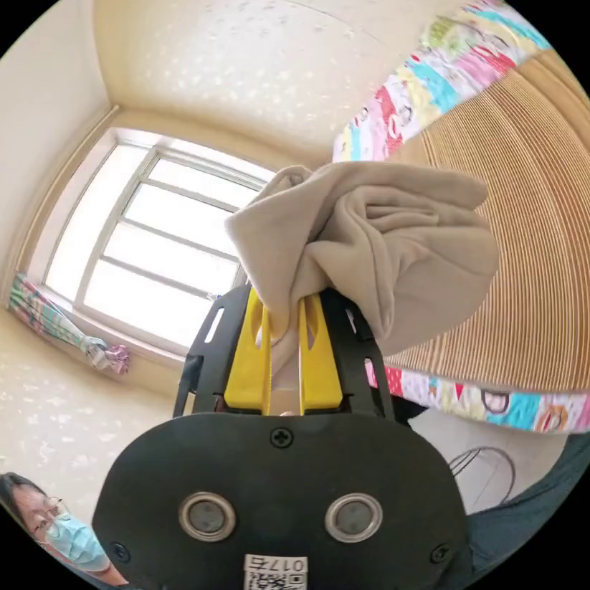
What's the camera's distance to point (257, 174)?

1.78 m.

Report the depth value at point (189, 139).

1.43 m.

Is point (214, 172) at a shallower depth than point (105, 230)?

Nope.

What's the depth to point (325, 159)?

1.74 m.

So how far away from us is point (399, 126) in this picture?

0.68 m.

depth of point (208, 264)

1.67 m.

